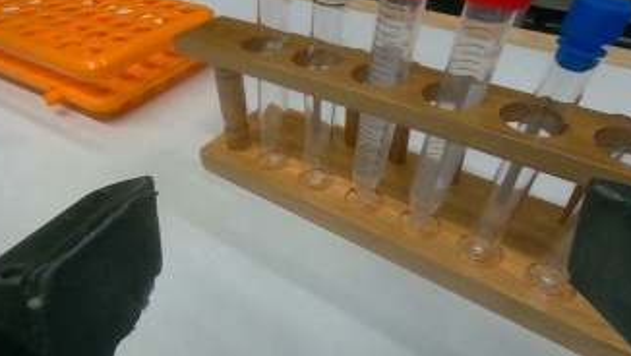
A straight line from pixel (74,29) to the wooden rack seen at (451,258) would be 0.311 meters long.
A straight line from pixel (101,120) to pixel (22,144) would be 0.051 meters long.
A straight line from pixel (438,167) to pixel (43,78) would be 0.294 meters long.
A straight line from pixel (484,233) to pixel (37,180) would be 0.255 meters long.
